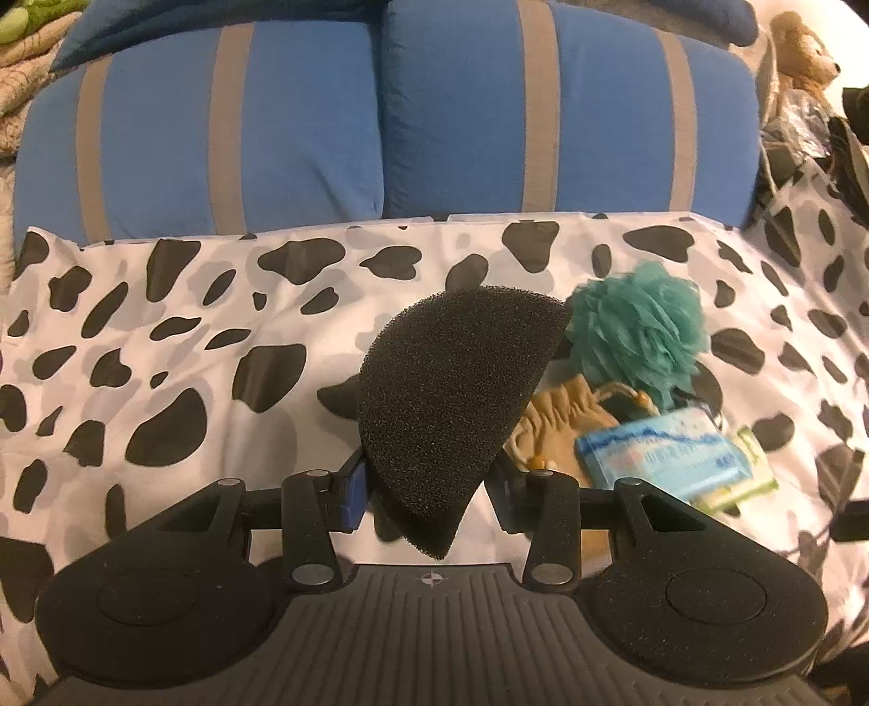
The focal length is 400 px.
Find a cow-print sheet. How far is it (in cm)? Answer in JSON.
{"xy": [190, 337], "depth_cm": 37.6}
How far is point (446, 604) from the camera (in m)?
0.06
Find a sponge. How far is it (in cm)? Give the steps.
Location: (451, 402)
Edge pixels: (363, 362), (506, 439)
Span in the image = √((506 - 363)² + (439 - 362)²) = 162 px
True span ≈ 5.8 cm
Depth = focal length · true span / span in the image = 400 · 5.8 / 162 = 14.3 cm
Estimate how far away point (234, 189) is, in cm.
42.1
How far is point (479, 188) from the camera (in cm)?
46.9
